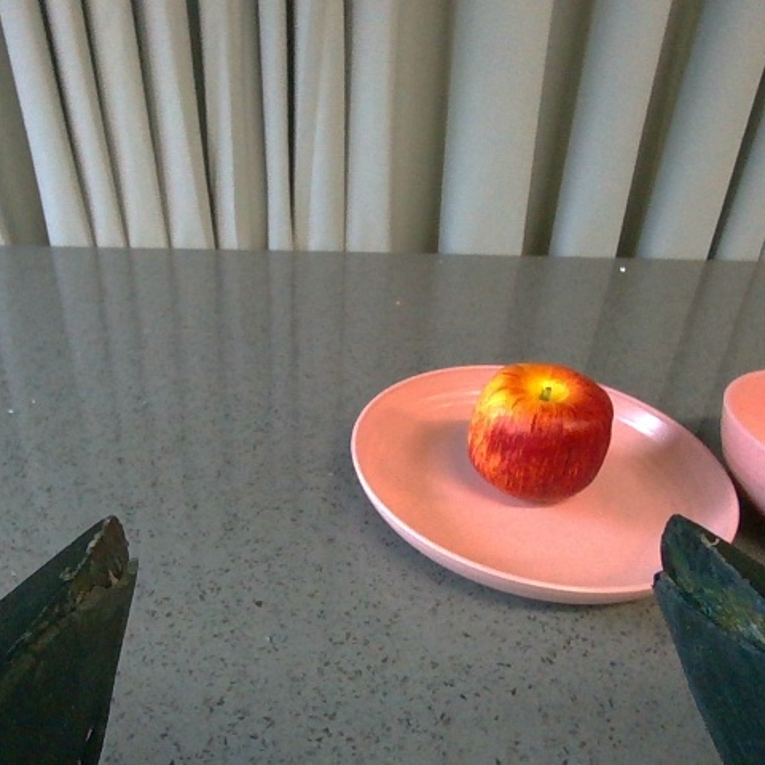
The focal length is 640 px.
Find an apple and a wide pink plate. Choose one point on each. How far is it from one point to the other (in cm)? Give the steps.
Apple: at (541, 423), depth ≈ 30.1 cm
Wide pink plate: at (587, 549), depth ≈ 30.9 cm
Gap in the image plane ≈ 6.7 cm
Depth gap = 30.9 - 30.1 = 0.8 cm
Distance = √(gap in the image plane² + depth gap²) = √(6.7² + 0.8²) = 6.7 cm
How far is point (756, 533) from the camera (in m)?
0.33
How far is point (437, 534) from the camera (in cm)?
31.2
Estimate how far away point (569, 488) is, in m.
0.31
